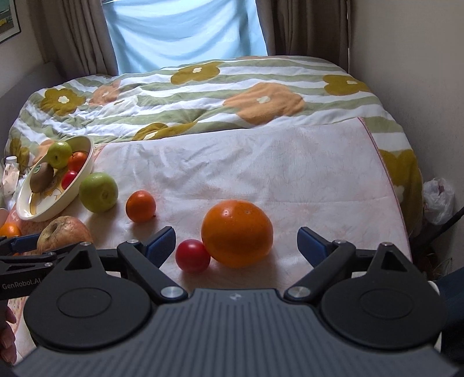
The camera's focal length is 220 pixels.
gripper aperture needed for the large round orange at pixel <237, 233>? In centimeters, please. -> 5.8 cm
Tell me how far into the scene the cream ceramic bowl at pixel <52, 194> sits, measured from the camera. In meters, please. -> 0.278 m
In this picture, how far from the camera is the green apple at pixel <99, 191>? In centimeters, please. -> 22.2 cm
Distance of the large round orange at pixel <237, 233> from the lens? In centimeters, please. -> 16.1 cm
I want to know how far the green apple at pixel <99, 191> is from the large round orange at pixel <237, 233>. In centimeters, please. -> 17.7 cm
